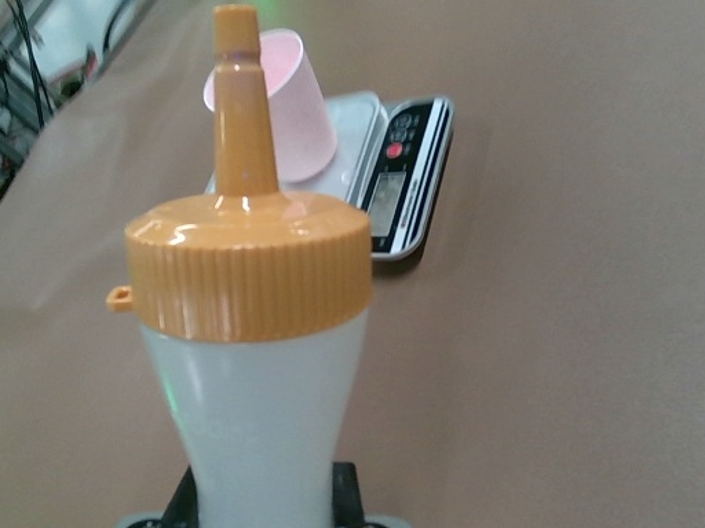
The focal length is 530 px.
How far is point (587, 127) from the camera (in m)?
0.356
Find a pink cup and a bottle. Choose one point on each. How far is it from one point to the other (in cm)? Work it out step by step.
Pink cup: at (304, 142), depth ≈ 36.9 cm
Bottle: at (249, 290), depth ≈ 7.8 cm
Offset across the image ≈ 10.8 cm
Depth offset = 36.9 - 7.8 = 29.1 cm
Distance = √(offset across the image² + depth offset²) = √(10.8² + 29.1²) = 31.0 cm
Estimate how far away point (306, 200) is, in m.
0.091
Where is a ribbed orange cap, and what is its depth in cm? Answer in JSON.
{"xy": [249, 261], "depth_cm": 7.6}
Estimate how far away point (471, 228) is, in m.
0.359
